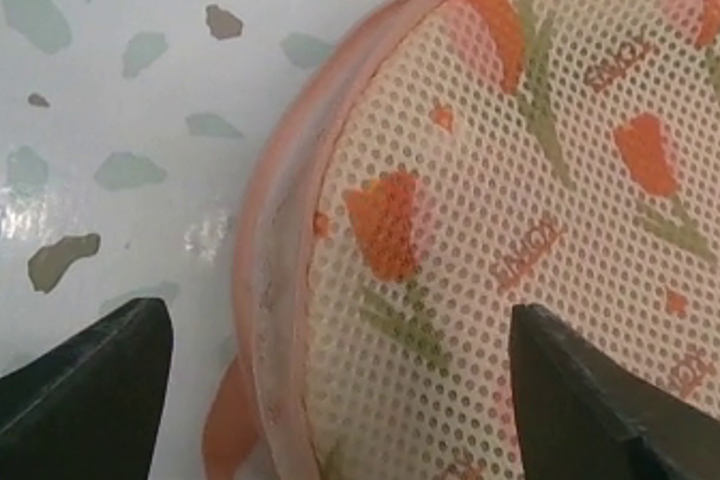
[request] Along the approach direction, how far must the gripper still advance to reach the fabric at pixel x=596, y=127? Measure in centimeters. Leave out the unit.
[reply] 6.0
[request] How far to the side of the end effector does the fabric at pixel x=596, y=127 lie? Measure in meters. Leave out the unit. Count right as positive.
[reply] 0.058
